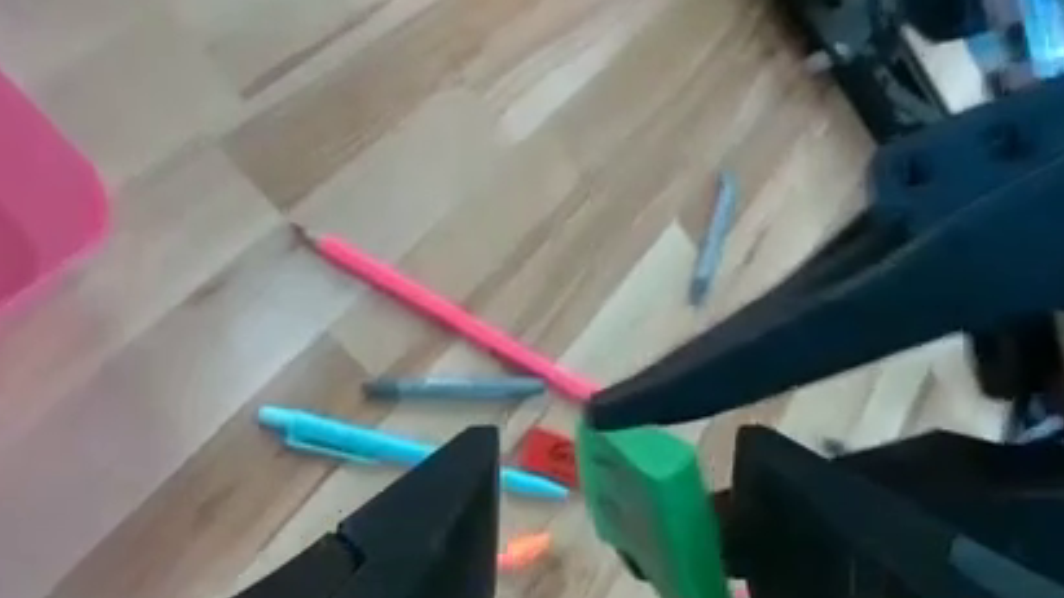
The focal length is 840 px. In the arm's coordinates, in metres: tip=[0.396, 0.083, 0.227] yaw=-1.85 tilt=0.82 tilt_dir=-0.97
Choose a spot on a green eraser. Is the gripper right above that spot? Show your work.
Green eraser: at (638, 462)
Where the gripper would land: (205, 511)
Gap right in the image ≈ 0.003 m
Gap up in the image ≈ 0.002 m
Image right, in the arm's axes = (cos(yaw), sin(yaw)) = (cos(-1.85), sin(-1.85)) = (-0.276, -0.961)
Image up, in the arm's axes = (-sin(yaw), cos(yaw)) = (0.961, -0.276)
Move = gap right * image right + gap up * image up = 0.003 * (-0.276, -0.961) + 0.002 * (0.961, -0.276) = (0.001, -0.003) m
Goal = tip + move = (0.396, 0.083) + (0.001, -0.003) = (0.397, 0.080) m
Length of the move = sqrt(0.001^2 + (-0.003)^2) = 0.003 m
Lined up (within 0.02 m)? 0.003 < 0.02, so yes
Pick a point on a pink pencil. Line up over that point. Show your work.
Pink pencil: at (345, 254)
Where the gripper would land: (205, 511)
Gap right in the image ≈ 0.044 m
Gap up in the image ≈ 0.105 m
Image right, in the arm's axes = (cos(yaw), sin(yaw)) = (cos(-1.85), sin(-1.85)) = (-0.276, -0.961)
Image up, in the arm's axes = (-sin(yaw), cos(yaw)) = (0.961, -0.276)
Move = gap right * image right + gap up * image up = 0.044 * (-0.276, -0.961) + 0.105 * (0.961, -0.276) = (0.089, -0.071) m
Goal = tip + move = (0.396, 0.083) + (0.089, -0.071) = (0.485, 0.012) m
Length of the move = sqrt(0.089^2 + (-0.071)^2) = 0.114 m
Already lined up (within 0.02 m)? 0.114 >= 0.02, so no
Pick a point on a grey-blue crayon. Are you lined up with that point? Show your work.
Grey-blue crayon: at (718, 229)
Where the gripper would land: (205, 511)
Gap right in the image ≈ 0.263 m
Gap up in the image ≈ 0.164 m
Image right, in the arm's axes = (cos(yaw), sin(yaw)) = (cos(-1.85), sin(-1.85)) = (-0.276, -0.961)
Image up, in the arm's axes = (-sin(yaw), cos(yaw)) = (0.961, -0.276)
Move = gap right * image right + gap up * image up = 0.263 * (-0.276, -0.961) + 0.164 * (0.961, -0.276) = (0.085, -0.298) m
Goal = tip + move = (0.396, 0.083) + (0.085, -0.298) = (0.481, -0.215) m
Length of the move = sqrt(0.085^2 + (-0.298)^2) = 0.310 m
Lined up (within 0.02 m)? 0.310 >= 0.02, so no
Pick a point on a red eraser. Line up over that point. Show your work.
Red eraser: at (544, 459)
Where the gripper would land: (205, 511)
Gap right in the image ≈ 0.146 m
Gap up in the image ≈ 0.026 m
Image right, in the arm's axes = (cos(yaw), sin(yaw)) = (cos(-1.85), sin(-1.85)) = (-0.276, -0.961)
Image up, in the arm's axes = (-sin(yaw), cos(yaw)) = (0.961, -0.276)
Move = gap right * image right + gap up * image up = 0.146 * (-0.276, -0.961) + 0.026 * (0.961, -0.276) = (-0.015, -0.147) m
Goal = tip + move = (0.396, 0.083) + (-0.015, -0.147) = (0.381, -0.064) m
Length of the move = sqrt((-0.015)^2 + (-0.147)^2) = 0.148 m
Already lined up (within 0.02 m)? 0.148 >= 0.02, so no
